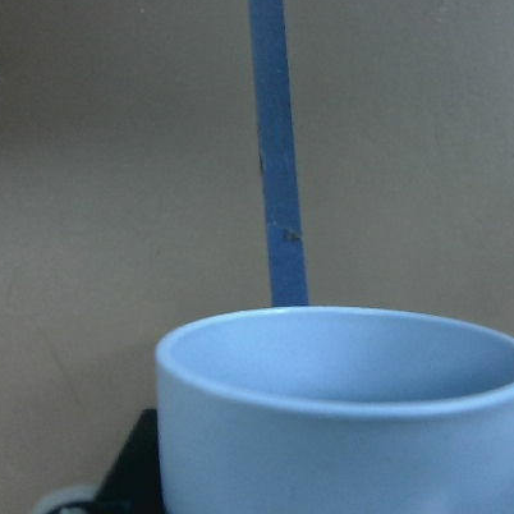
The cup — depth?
Approximately 3.8 in
